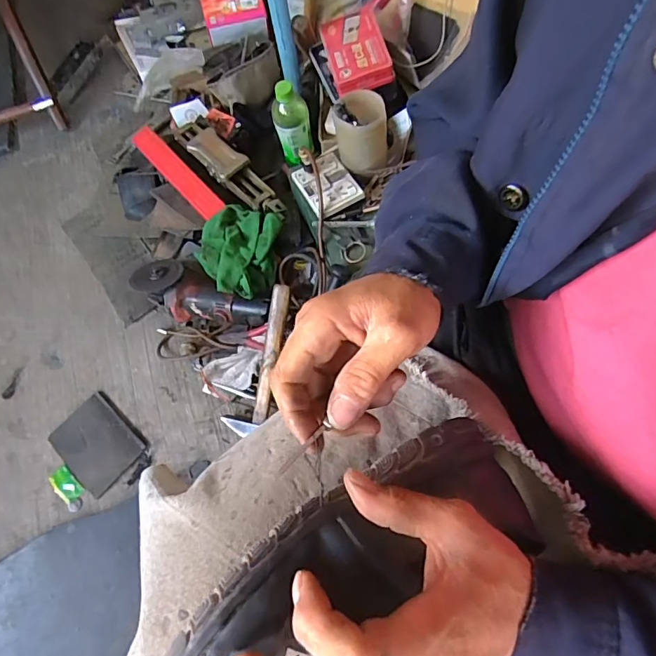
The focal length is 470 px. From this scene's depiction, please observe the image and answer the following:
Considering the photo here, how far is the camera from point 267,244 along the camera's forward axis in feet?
2.61

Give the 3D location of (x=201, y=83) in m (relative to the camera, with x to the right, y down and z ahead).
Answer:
(-0.269, -0.519, 0.986)

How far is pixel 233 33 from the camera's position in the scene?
96.6 centimetres

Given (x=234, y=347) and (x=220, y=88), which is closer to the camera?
(x=234, y=347)

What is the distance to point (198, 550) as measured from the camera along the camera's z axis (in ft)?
1.03

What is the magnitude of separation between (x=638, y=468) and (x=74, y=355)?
2.853 feet

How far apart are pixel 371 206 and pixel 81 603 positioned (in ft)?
2.37

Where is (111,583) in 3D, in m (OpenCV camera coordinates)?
(-0.311, 0.367, 0.690)

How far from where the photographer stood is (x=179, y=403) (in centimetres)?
81.6

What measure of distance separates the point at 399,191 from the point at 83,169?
940 mm

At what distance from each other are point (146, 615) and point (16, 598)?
0.54 m

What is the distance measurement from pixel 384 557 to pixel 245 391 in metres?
0.57

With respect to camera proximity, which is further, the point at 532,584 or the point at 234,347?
the point at 234,347

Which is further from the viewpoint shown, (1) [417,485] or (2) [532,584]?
(1) [417,485]

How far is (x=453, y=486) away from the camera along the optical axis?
0.28 meters

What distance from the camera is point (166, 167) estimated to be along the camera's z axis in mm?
895

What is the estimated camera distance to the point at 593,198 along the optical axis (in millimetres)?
208

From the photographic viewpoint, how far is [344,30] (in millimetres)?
769

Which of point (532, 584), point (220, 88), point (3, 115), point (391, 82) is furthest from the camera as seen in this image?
point (3, 115)

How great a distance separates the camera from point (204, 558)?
0.31 meters

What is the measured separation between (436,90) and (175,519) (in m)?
0.39

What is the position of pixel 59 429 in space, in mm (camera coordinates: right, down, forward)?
(-449, 168, 797)

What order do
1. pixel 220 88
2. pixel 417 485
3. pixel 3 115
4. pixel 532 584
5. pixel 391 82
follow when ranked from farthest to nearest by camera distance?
pixel 3 115 → pixel 220 88 → pixel 391 82 → pixel 417 485 → pixel 532 584
